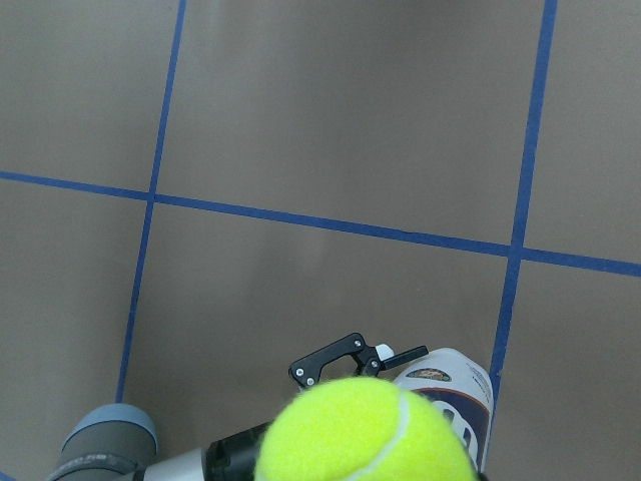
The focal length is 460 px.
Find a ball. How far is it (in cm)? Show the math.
Location: (351, 428)
Edges: (268, 428), (451, 428)
Size in pixels = 451 - 268 = 183 px
True size ≈ 5.8 cm
Depth = focal length · true size / size in pixels = 460 · 5.8 / 183 = 14.6 cm
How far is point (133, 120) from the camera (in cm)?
56.3
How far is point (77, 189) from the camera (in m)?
0.593
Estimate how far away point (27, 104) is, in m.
0.640
